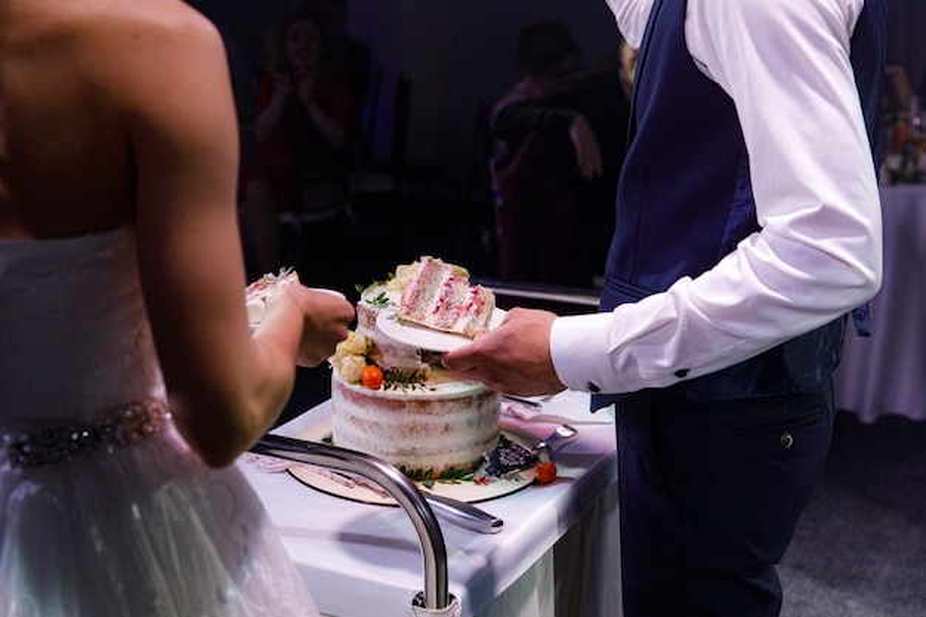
Input: Does the wedding cake located at (413, 378) measure wider than 0.5 meters across? (Y/N)
Output: N
Input: Looking at this photo, what's the depth of the cake knife located at (450, 509) in m? A rough figure will do. Answer in a sentence.
Output: It's about 2.3 meters away.
Input: is the cake knife located at (450, 509) thinner than 0.014 meters across
(Y/N)
Output: N
